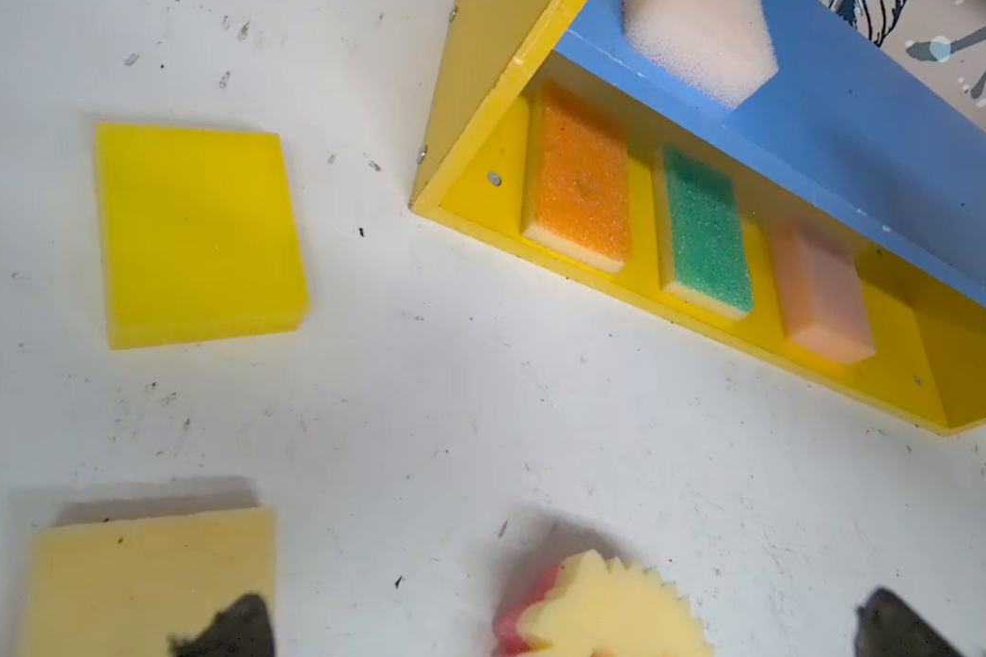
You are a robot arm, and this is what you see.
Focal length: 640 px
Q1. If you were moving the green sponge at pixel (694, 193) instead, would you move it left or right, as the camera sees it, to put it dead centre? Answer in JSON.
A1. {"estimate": "left"}

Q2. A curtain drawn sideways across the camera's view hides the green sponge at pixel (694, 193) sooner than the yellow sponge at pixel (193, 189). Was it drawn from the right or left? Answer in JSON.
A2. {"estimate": "right"}

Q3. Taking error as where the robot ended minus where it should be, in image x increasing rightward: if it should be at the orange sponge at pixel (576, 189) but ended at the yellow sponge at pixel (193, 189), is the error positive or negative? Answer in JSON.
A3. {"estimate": "negative"}

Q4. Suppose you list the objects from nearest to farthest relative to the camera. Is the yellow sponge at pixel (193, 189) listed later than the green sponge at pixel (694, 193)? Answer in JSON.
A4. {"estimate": "no"}

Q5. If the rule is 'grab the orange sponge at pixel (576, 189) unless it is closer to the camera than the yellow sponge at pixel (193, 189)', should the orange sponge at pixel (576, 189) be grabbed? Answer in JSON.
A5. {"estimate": "yes"}

